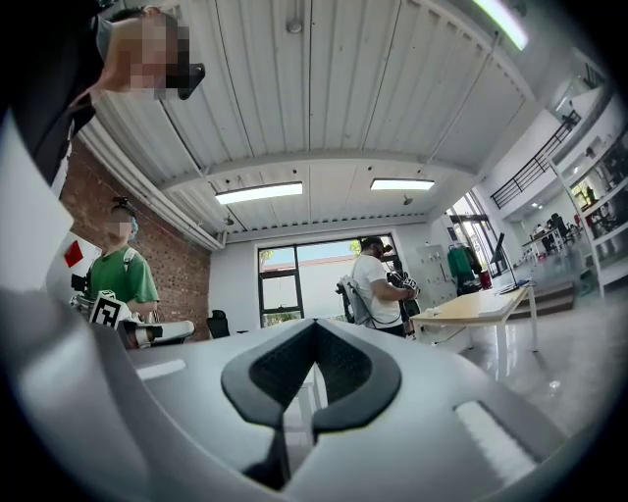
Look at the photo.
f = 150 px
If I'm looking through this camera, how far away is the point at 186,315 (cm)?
186.8 cm
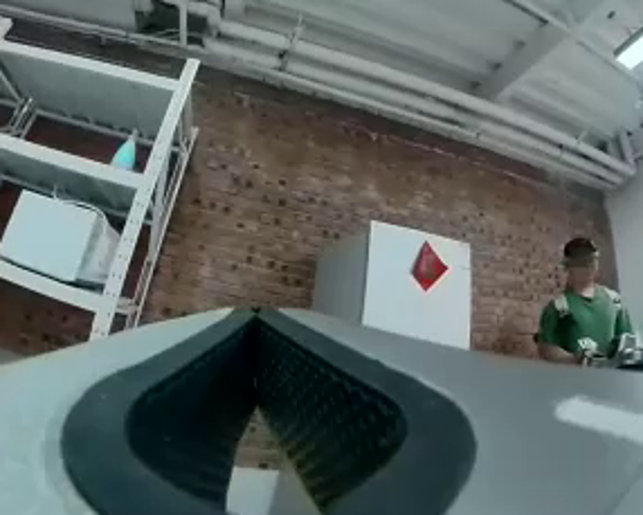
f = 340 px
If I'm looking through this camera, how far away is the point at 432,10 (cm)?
163.3 cm
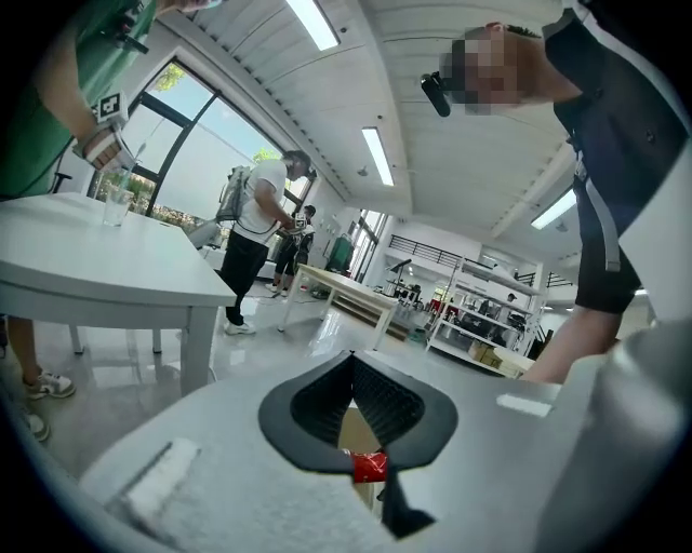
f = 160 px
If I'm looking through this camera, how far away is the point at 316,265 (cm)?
367.2 cm
